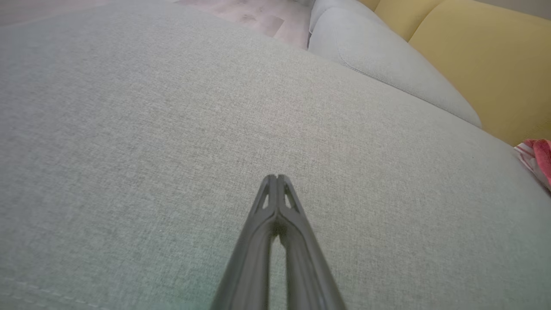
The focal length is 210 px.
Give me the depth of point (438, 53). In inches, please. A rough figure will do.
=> 41in
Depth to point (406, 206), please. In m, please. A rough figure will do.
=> 0.19m
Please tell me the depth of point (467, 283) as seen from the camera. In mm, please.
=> 163mm
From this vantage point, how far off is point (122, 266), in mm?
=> 109mm
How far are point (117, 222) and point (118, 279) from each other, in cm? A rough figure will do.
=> 3cm
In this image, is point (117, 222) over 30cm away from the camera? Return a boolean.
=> False
